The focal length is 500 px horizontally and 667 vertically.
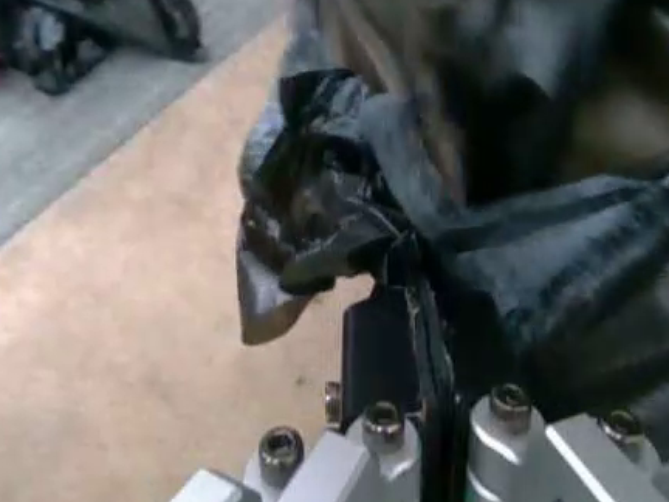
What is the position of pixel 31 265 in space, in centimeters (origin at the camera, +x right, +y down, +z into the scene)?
(-38.8, 1.5, 65.3)

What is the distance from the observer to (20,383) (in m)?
0.569

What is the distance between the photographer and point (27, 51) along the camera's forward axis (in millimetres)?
776

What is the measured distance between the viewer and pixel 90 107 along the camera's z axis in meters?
0.799

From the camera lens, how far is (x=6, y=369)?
1.896 ft

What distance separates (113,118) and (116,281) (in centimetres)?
24.4

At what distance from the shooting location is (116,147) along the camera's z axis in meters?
0.752

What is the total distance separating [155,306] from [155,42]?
374 millimetres

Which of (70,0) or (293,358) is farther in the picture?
(70,0)

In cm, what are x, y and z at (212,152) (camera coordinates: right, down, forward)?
(-17.5, -10.6, 73.3)

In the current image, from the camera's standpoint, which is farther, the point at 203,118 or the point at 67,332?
the point at 203,118

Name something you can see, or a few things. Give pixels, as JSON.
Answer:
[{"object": "bag", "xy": [327, 222]}]

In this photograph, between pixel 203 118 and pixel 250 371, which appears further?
pixel 203 118

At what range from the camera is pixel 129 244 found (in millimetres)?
660

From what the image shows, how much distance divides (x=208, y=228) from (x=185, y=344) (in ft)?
0.436

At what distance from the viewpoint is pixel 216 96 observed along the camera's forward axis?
79.2 centimetres

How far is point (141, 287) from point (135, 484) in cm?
19.1

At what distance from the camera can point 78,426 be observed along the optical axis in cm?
53.8
